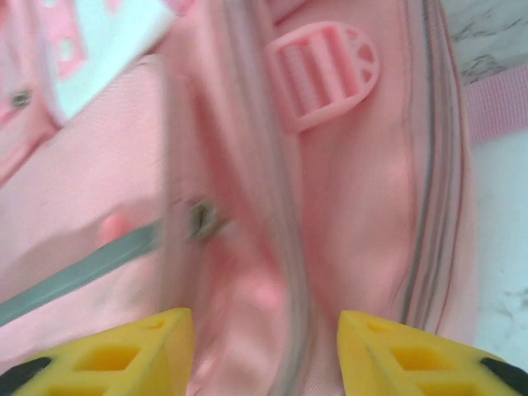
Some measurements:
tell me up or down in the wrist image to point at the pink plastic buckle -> up
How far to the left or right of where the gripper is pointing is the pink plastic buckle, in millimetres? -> 23 to the right
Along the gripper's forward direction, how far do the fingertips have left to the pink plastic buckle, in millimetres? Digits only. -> 67
